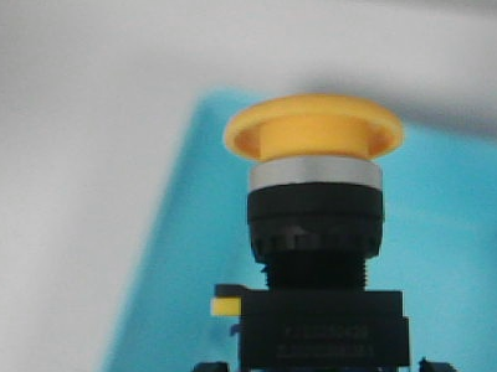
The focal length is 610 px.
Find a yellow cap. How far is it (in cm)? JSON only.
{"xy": [305, 124], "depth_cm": 12.1}
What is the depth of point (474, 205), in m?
0.351
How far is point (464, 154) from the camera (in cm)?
29.2
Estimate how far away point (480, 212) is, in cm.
35.5
